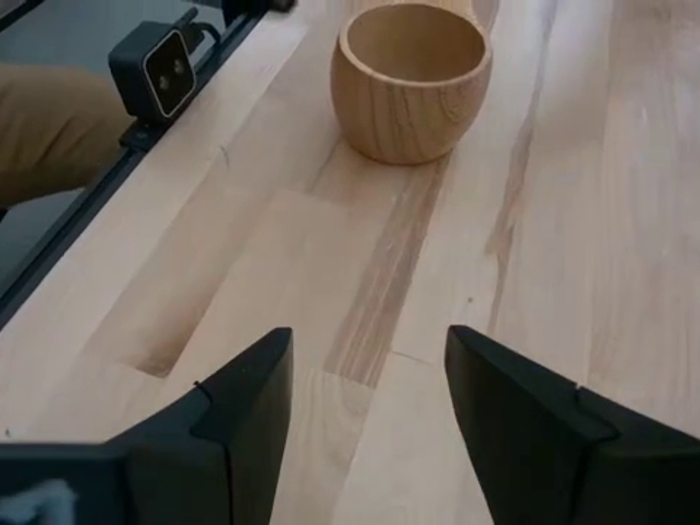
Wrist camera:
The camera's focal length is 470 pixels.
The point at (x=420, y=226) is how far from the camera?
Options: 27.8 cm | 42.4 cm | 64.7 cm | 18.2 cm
27.8 cm

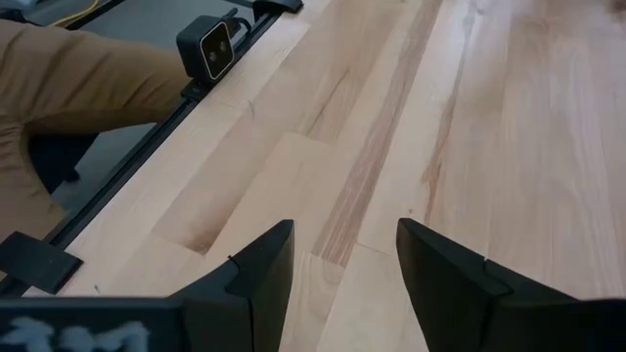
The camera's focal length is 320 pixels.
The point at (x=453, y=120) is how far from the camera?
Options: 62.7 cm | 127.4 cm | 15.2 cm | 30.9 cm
30.9 cm

